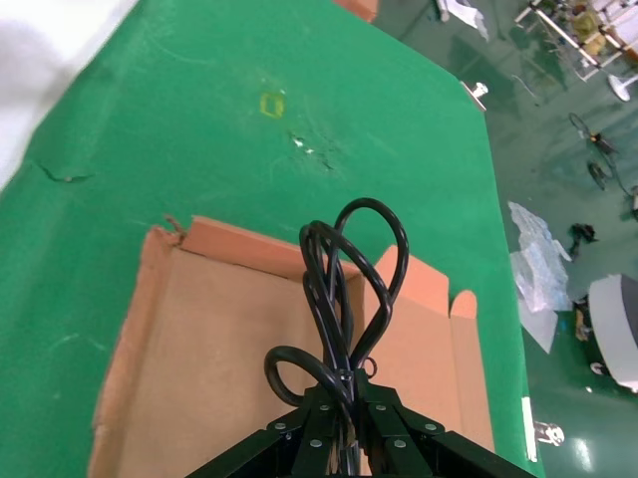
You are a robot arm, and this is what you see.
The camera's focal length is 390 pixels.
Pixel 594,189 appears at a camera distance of 2.84 m.
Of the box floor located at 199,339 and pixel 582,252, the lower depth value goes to the box floor located at 199,339.
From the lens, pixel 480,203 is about 0.66 m away.
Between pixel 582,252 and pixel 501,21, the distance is 2.20 m.
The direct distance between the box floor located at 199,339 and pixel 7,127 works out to 0.25 m.
